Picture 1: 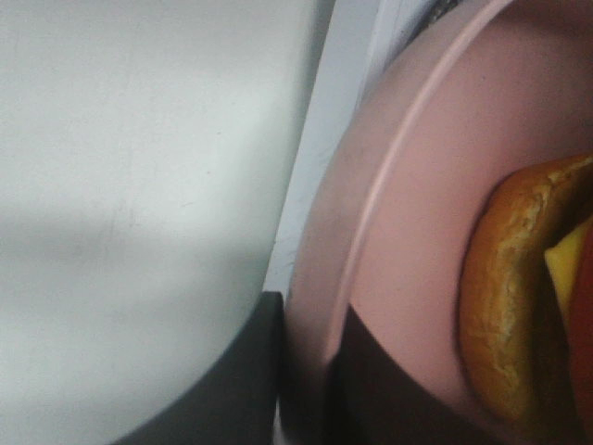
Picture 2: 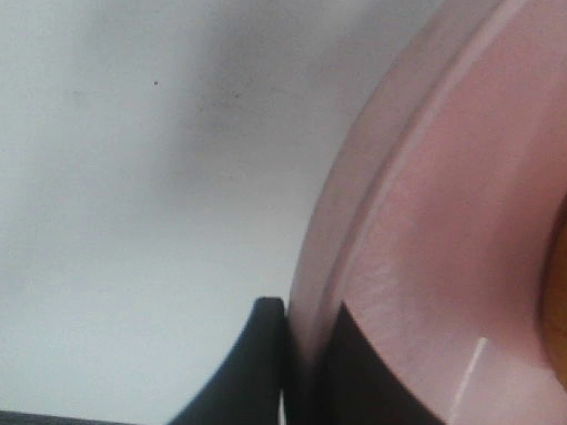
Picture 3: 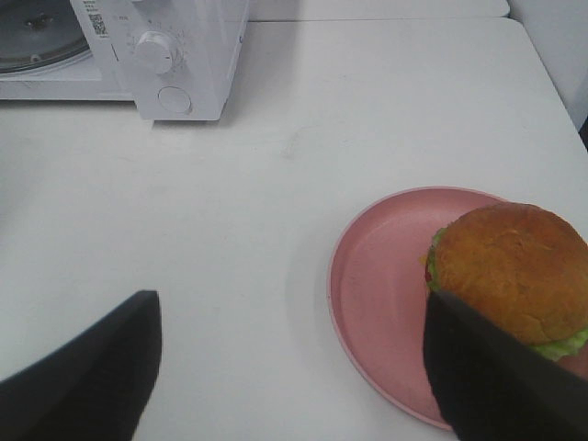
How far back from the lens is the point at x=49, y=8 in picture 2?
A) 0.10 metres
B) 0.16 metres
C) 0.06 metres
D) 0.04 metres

B

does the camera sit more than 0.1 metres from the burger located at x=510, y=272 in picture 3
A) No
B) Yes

B

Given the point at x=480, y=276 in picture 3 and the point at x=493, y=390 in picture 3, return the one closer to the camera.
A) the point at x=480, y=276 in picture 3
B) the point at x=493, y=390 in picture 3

B

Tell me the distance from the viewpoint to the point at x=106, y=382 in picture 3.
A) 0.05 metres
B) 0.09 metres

B

